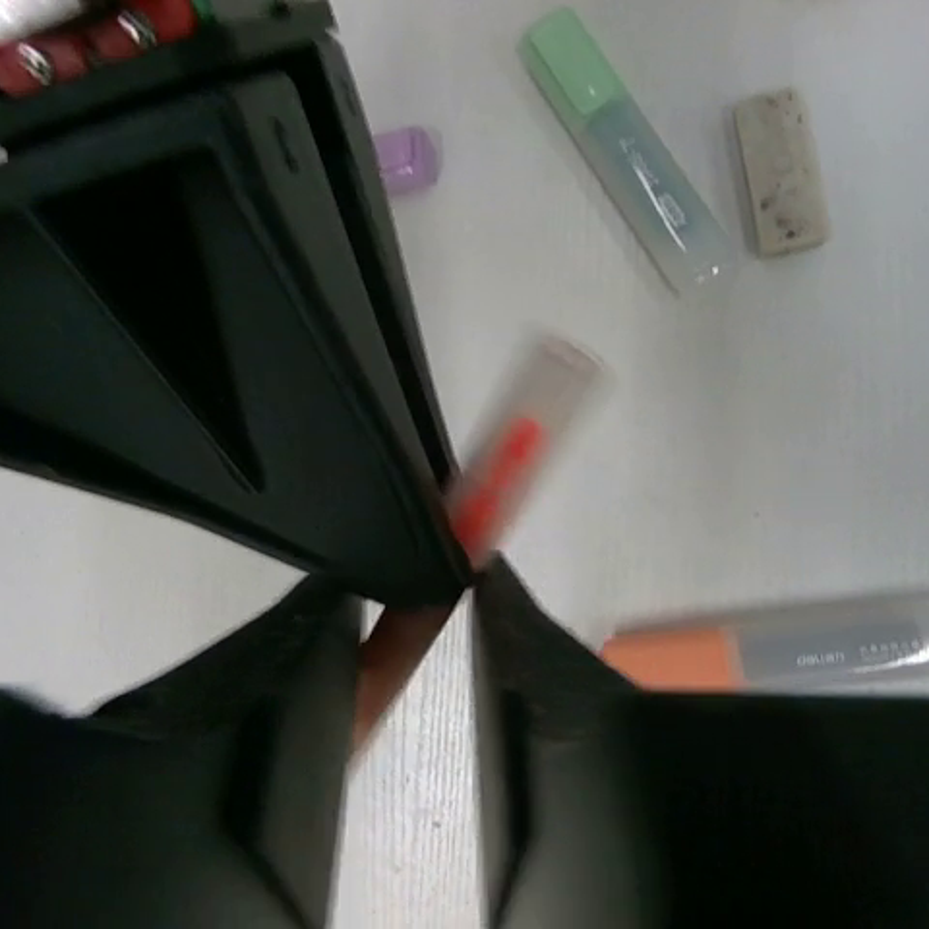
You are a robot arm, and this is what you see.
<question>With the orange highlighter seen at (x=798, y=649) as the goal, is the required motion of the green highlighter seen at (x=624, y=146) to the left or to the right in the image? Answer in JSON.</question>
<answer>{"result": "right"}</answer>
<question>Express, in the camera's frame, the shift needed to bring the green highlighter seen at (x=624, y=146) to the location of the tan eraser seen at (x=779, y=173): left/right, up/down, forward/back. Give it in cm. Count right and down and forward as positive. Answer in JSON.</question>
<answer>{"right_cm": 4.8, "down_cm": 1.5, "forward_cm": -1.4}</answer>
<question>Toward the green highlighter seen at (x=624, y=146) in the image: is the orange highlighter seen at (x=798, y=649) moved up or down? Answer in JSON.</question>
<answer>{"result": "up"}</answer>
